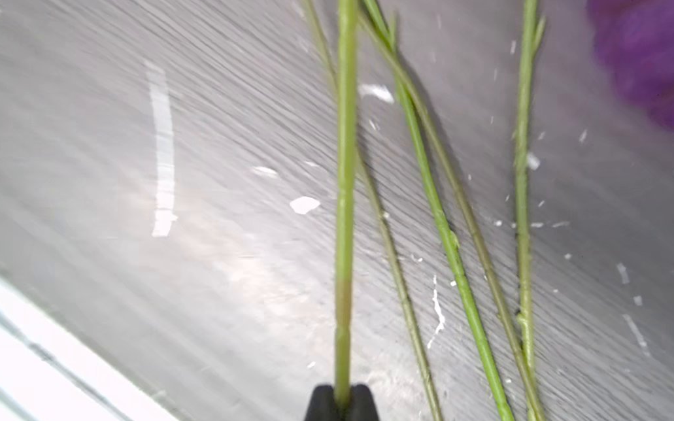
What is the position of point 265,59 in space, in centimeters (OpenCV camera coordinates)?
(-3.5, -7.0, 21.0)

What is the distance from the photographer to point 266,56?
0.21 metres

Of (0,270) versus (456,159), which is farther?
(0,270)

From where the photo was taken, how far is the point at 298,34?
0.679ft

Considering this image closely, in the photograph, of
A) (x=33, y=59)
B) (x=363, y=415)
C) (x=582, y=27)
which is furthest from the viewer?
(x=33, y=59)

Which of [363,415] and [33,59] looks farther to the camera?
[33,59]

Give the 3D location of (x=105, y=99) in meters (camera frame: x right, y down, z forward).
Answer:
(-0.117, -0.053, 0.219)

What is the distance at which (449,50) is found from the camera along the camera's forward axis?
0.20 metres

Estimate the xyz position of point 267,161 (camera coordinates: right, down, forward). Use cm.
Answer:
(-3.4, -2.3, 21.6)

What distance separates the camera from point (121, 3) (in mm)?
212

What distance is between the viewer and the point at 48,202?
227 mm

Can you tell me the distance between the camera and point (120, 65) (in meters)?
0.22

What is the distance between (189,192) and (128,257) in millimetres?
44

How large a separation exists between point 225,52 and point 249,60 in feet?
0.04

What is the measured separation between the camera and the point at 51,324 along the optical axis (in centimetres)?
23.4

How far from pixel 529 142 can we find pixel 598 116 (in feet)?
0.11

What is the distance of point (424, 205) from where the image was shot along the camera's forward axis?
21.2cm

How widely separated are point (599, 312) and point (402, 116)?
126 millimetres

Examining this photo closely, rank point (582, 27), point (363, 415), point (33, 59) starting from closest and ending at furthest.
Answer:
point (363, 415) < point (582, 27) < point (33, 59)

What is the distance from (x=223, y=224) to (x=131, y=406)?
0.322 ft

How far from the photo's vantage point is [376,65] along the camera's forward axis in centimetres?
20.6

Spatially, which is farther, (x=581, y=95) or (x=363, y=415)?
(x=581, y=95)

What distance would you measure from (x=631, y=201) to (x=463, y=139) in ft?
0.27
